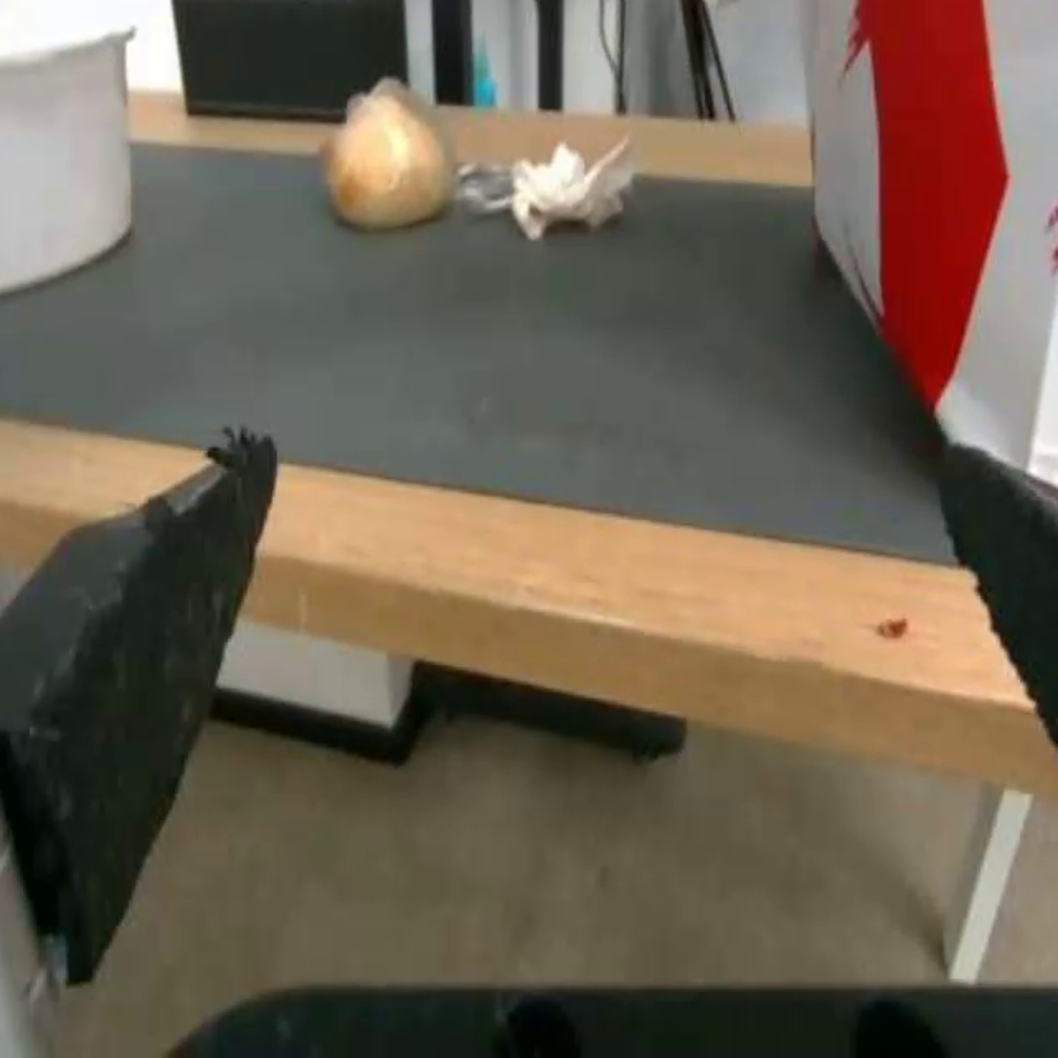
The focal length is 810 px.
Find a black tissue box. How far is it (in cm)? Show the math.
Location: (266, 48)
Endpoints: (179, 51), (406, 51)
Apparent size = 406 - 179 = 227 px
True size ~ 22.9 cm
Depth = focal length * true size / apparent size = 810 * 22.9 / 227 = 81.7 cm
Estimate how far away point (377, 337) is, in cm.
39.7
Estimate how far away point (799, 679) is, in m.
0.241
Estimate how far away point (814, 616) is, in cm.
25.2
